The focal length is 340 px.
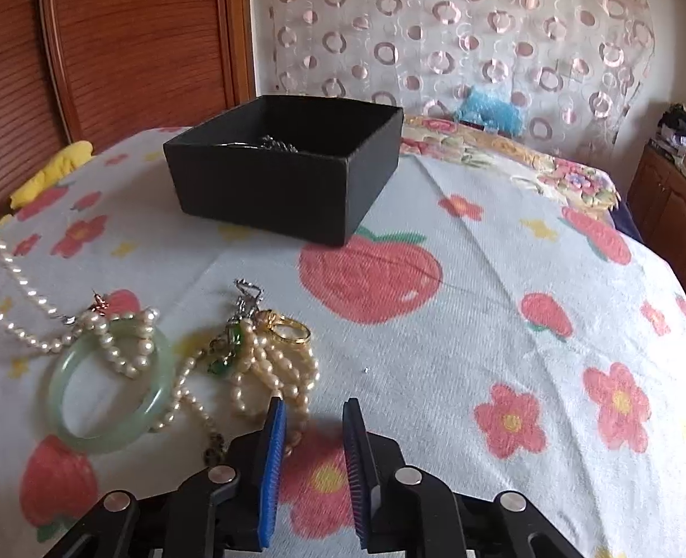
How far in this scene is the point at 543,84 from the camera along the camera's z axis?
1444 mm

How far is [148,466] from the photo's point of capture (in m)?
0.10

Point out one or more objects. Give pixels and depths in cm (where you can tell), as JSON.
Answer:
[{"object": "black open box", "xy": [286, 163], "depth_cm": 17.2}, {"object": "green jade bangle", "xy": [113, 378]}, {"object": "table", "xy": [512, 311], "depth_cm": 16.9}, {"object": "gold ring", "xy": [291, 331]}, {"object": "green pendant", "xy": [233, 345], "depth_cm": 13.5}]

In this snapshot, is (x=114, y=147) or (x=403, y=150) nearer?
(x=114, y=147)

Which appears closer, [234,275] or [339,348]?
[339,348]

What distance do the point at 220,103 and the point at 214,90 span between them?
6.6cm

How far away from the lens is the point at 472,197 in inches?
10.13

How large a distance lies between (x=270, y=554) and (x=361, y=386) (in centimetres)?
7.5

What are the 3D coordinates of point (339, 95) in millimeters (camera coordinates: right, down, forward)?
(-1, -1166, 1960)

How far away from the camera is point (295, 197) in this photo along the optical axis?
7.28 inches

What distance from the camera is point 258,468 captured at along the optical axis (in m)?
0.07

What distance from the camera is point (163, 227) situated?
21.8 centimetres

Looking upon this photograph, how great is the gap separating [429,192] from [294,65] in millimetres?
2146

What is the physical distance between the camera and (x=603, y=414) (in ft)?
0.41

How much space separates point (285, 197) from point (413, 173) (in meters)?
0.14

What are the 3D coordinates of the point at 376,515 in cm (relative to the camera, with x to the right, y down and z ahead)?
(0.9, 5.3, 6.4)

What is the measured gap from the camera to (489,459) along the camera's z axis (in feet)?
0.37

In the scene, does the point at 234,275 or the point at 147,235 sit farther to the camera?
the point at 147,235
